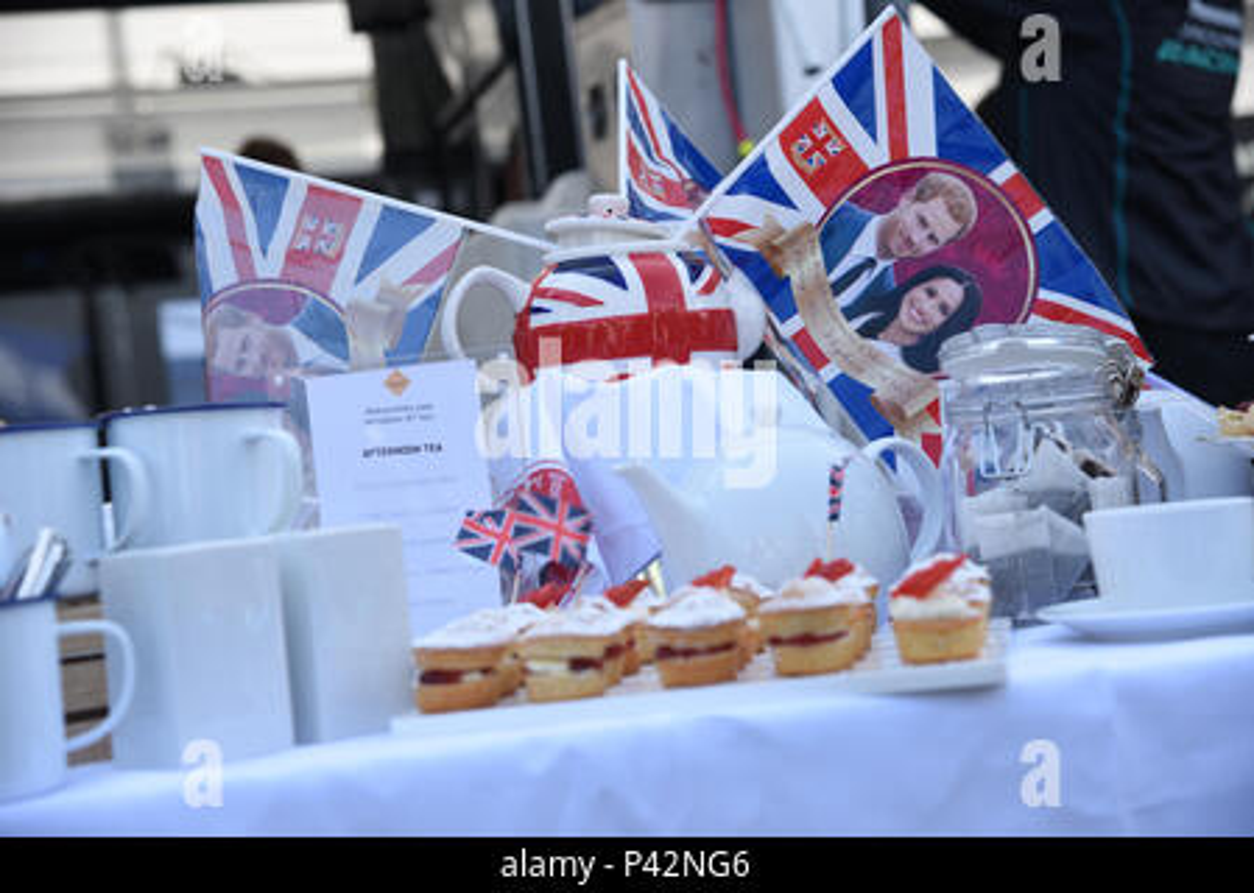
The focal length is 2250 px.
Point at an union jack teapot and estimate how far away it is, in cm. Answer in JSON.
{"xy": [618, 299], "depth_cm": 157.7}
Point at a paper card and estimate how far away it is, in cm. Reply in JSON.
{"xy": [409, 475], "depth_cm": 148.4}
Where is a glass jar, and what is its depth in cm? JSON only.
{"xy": [1034, 456], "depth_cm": 149.6}
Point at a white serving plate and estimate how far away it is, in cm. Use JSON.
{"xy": [733, 693], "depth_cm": 122.9}
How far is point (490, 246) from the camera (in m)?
1.737
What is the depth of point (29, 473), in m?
1.302
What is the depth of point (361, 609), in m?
1.255
